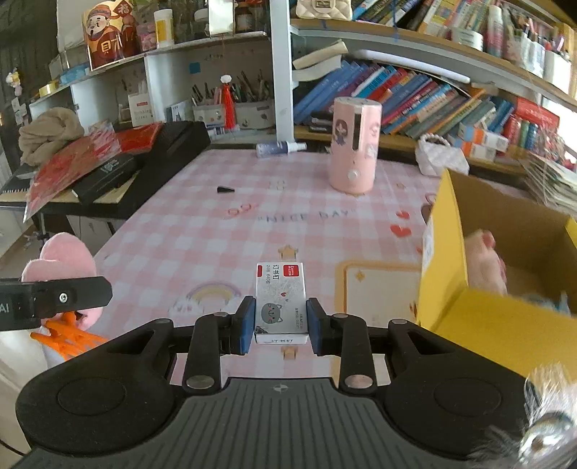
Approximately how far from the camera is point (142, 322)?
26.4 cm

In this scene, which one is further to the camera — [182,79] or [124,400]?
[182,79]

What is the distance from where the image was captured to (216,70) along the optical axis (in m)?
0.788

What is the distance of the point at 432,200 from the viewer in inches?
17.59

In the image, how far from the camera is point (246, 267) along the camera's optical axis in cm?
32.8

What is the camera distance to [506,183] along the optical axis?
1.789 ft

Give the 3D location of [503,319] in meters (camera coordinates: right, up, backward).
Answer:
(0.164, -0.058, -0.138)

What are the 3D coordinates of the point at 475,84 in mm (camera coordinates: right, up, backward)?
(540, 423, -497)

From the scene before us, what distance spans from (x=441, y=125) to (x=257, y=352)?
686 millimetres

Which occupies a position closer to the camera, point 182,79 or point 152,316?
point 152,316

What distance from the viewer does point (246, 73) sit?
758mm

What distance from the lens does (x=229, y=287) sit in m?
0.305

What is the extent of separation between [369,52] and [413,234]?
16.66 inches

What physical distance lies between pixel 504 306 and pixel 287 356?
191mm

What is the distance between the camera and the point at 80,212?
49.3 centimetres

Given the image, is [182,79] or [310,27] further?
[182,79]

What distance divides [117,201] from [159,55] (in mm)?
523

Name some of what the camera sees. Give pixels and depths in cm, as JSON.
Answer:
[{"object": "open yellow cardboard box", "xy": [469, 289], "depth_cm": 14.2}, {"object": "small spray bottle", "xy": [281, 147], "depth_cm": 59.2}, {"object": "tall pink canister", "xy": [355, 144], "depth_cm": 40.1}]
